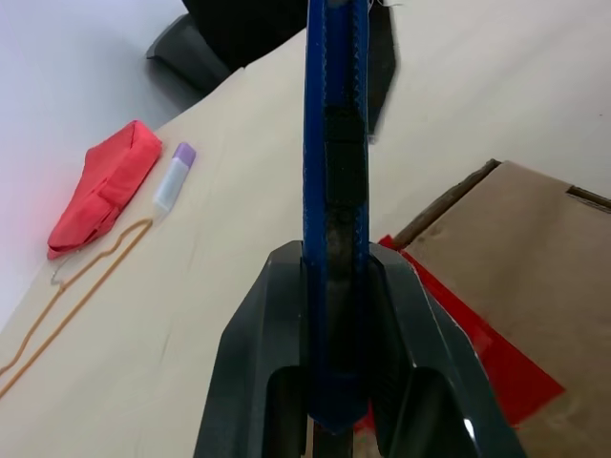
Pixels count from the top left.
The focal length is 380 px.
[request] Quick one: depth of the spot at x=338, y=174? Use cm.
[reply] 7.7 cm
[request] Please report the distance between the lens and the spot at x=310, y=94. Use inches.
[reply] 3.2 in
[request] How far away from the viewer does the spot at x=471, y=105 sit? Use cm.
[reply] 28.3 cm
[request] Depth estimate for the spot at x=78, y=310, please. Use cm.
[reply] 49.4 cm
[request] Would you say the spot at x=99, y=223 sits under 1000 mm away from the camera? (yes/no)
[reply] yes
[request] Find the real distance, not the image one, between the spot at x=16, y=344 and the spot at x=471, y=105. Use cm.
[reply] 62.0 cm
